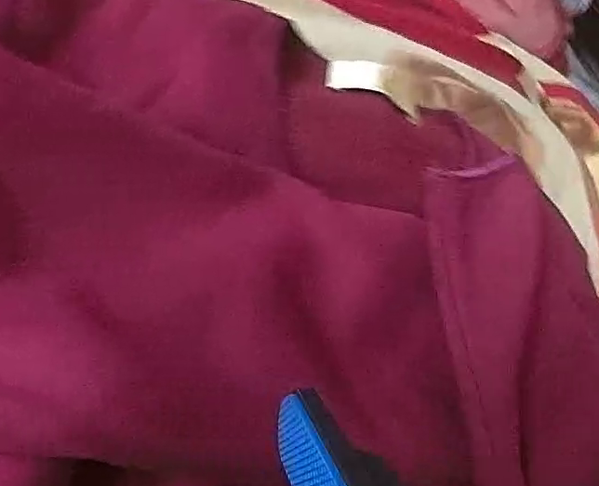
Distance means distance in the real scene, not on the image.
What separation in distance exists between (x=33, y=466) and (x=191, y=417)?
0.046 meters

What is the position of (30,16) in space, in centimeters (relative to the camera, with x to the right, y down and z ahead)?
(-9.6, -8.7, 18.7)

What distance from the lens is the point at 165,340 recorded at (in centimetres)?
16.1

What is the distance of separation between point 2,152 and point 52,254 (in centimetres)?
3.5

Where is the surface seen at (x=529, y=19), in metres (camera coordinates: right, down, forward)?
(0.398, -0.350, 0.839)

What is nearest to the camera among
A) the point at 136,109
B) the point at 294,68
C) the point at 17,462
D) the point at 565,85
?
the point at 17,462

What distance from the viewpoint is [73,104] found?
0.182 m

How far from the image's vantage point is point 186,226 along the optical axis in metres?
0.184

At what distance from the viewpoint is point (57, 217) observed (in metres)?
0.165

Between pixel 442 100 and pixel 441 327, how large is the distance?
0.482 ft

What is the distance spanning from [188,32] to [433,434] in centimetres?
17.9

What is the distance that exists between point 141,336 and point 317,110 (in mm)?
125

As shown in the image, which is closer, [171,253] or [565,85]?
[171,253]

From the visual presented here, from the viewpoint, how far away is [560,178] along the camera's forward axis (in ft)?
1.269

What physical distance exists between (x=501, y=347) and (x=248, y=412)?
0.122m

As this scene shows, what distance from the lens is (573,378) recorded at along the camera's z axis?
0.244 meters

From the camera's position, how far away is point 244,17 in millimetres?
228

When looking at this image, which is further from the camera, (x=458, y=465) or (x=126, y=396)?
(x=458, y=465)

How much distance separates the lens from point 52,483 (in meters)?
0.132

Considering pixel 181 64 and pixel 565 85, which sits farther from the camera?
pixel 565 85

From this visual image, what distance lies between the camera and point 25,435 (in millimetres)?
128

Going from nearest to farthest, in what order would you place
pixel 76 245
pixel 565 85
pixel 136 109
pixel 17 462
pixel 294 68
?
1. pixel 17 462
2. pixel 76 245
3. pixel 136 109
4. pixel 294 68
5. pixel 565 85

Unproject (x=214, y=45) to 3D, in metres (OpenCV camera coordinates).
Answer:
(-0.030, -0.076, 0.212)
